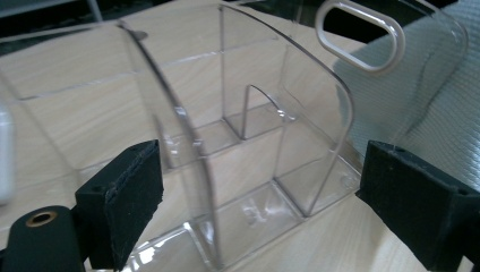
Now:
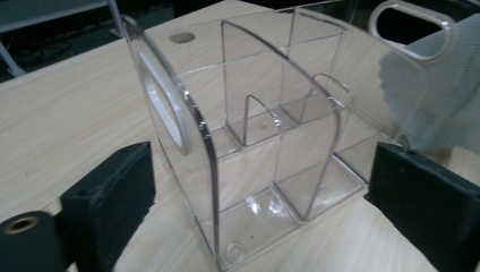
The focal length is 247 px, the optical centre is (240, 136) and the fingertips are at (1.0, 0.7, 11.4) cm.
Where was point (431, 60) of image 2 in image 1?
[381, 71]
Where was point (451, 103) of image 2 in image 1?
[404, 121]
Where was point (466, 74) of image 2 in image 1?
[419, 88]
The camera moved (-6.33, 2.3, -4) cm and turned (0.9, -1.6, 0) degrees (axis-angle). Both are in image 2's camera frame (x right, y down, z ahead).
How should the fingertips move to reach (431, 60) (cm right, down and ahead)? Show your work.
Same point in image 1: (381, 71)
Lens distortion: small
Without the rotation = (381, 71) rotated by (-0.9, 1.6, 0) degrees = (390, 74)
Shift in x = 390 - 431 = -41 px
Pixels from centre = 390 - 240 = 150 px
Depth = (focal length × move right - pixels from centre × move ahead) / shift = (247 × (-6.33) - 150 × (-4)) / (-41) = (-1563.51 - (-600)) / (-41) = -963.51 / (-41) = 23.5 cm
Right of the camera ≈ 18.5 cm
Down from the camera ≈ -7.3 cm
From the fingertips = (right, down, depth) - fingertips = (18.5, -7.3, 23.5) - (1.0, 0.7, 11.4) = (17.5, -8.0, 12.1) cm
Would closing now pinch that exact spot? no
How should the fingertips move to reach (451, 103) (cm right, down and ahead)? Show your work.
Same point in image 1: (404, 121)
Lens distortion: small
Without the rotation = (404, 121) rotated by (-0.9, 1.6, 0) degrees = (414, 125)
Shift in x = 414 - 451 = -37 px
Pixels from centre = 414 - 240 = 174 px
Depth = (focal length × move right - pixels from centre × move ahead) / shift = (247 × (-6.33) - 174 × (-4)) / (-37) = (-1563.51 - (-696)) / (-37) = -867.51 / (-37) = 23.4 cm
Right of the camera ≈ 20.3 cm
Down from the camera ≈ -3.1 cm
From the fingertips = (right, down, depth) - fingertips = (20.3, -3.1, 23.4) - (1.0, 0.7, 11.4) = (19.3, -3.8, 12.0) cm
Would closing now pinch that exact spot? no
